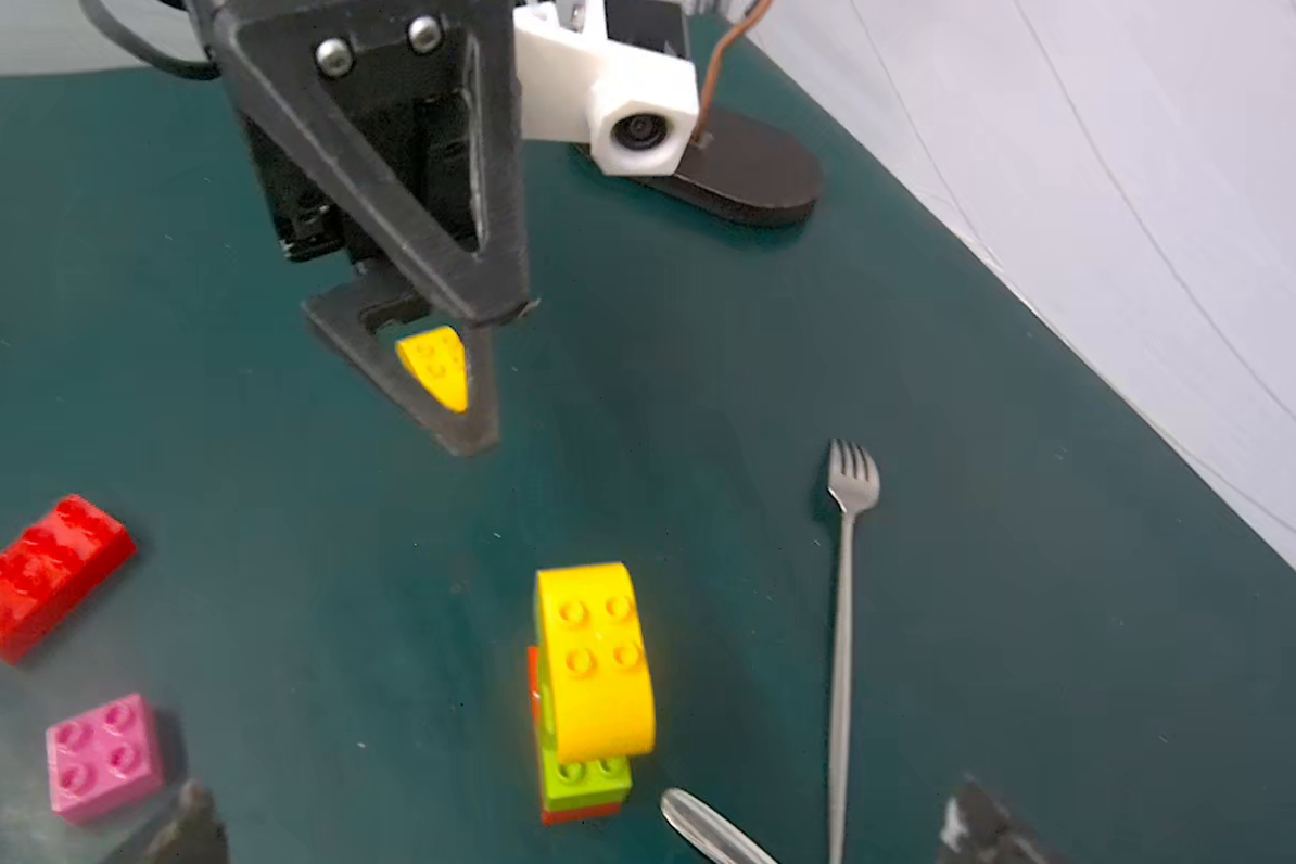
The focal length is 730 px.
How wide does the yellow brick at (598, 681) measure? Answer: Roughly 36 millimetres.
